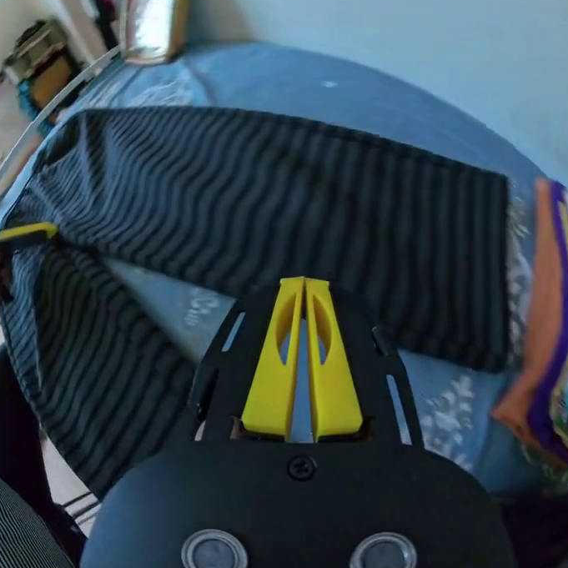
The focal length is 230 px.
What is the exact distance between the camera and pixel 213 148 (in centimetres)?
30.6

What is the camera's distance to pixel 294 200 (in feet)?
0.891

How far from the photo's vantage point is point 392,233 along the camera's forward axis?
0.247 meters

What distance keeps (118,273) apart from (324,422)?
0.353 metres

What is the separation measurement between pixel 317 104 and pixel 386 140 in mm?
144

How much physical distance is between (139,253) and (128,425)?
221mm

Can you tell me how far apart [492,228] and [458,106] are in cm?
29.6

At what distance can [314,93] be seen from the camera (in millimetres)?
337

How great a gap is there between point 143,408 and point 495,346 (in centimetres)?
42.2

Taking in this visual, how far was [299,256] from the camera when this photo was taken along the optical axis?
254 mm

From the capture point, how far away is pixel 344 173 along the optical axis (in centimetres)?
27.3

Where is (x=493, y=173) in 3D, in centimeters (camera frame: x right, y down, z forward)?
(31.2, -17.0, 24.1)

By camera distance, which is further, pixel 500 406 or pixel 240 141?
pixel 240 141

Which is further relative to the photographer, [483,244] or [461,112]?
[461,112]

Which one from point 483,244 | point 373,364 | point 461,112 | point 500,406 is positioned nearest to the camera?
point 373,364

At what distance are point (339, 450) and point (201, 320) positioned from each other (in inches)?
9.60

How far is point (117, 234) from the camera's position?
0.290 m

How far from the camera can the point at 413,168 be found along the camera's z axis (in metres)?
0.263

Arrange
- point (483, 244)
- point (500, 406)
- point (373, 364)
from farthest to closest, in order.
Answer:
1. point (483, 244)
2. point (500, 406)
3. point (373, 364)

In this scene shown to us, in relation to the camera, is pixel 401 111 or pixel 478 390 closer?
pixel 478 390

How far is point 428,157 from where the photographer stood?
0.264 m

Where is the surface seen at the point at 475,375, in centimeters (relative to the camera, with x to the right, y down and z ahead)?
(22.4, 10.8, 20.4)

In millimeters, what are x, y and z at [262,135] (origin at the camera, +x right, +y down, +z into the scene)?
(-35, -214, 301)
